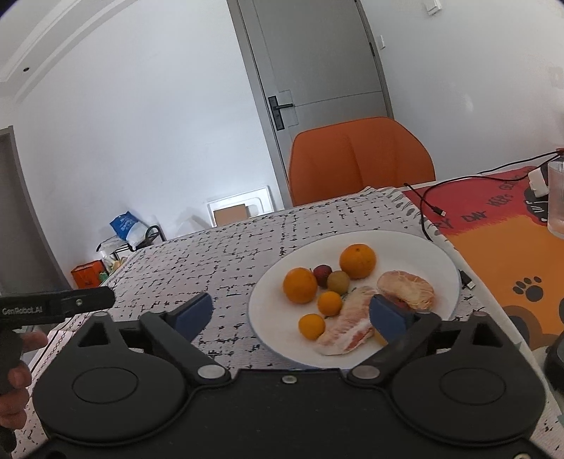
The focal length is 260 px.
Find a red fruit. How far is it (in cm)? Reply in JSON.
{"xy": [322, 271], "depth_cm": 29.0}
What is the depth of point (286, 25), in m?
1.35
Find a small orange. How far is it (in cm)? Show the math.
Pixel: (357, 260)
Opposite edges: (345, 248), (370, 272)
Apparent size = √((370 − 345)² + (272 − 248)²) = 35 px
Real size ≈ 3.9 cm
Distance = focal length × real size / apparent size = 260 × 3.9 / 35 = 29.0 cm
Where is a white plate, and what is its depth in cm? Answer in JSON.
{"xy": [273, 317], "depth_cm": 24.9}
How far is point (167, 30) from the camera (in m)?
1.32
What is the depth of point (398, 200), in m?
0.47
